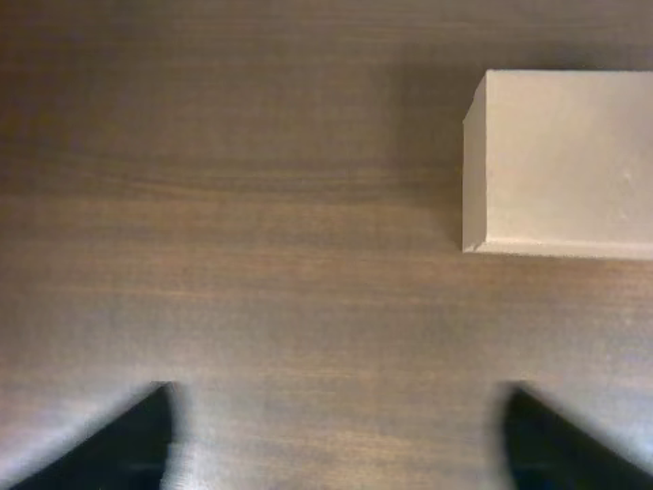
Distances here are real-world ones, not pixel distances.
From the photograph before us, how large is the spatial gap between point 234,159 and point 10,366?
31.3 centimetres

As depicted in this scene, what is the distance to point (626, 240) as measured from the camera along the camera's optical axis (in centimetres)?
30.6

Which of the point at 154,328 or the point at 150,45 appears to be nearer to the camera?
the point at 154,328

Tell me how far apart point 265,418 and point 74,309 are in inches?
8.97

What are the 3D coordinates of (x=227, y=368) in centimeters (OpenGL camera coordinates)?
(-9.6, -12.0, -43.5)

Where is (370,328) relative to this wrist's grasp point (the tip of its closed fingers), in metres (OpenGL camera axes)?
(0.039, -0.046, -0.328)

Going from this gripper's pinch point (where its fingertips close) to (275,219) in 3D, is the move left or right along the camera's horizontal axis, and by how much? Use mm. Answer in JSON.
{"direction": "left", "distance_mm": 54}

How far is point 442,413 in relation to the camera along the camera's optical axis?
0.404 meters

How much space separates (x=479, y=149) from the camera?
13.97 inches

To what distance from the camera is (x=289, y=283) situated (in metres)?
0.438

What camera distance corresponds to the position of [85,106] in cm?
49.5

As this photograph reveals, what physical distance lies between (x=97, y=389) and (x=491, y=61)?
51.9 cm

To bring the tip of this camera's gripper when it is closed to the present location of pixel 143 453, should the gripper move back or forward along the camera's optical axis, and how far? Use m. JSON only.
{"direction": "back", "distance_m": 0.019}

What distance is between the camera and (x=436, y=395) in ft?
1.334

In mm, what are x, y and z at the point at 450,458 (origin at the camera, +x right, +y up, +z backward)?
(115, -196, -398)

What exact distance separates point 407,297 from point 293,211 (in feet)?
0.464

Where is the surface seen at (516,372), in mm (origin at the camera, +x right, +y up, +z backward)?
(177, -118, -400)

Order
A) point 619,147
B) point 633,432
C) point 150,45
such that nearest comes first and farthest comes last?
point 619,147
point 633,432
point 150,45

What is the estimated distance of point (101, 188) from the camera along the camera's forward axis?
0.479 metres

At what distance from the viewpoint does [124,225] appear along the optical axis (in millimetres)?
469

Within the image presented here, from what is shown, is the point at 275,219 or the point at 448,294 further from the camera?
the point at 275,219

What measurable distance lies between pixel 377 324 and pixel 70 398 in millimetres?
317

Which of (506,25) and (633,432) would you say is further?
(506,25)

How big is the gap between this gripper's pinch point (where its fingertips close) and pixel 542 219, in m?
0.275

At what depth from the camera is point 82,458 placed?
2.67 inches

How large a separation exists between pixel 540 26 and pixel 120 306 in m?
0.518

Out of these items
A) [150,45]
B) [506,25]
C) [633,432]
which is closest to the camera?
[633,432]
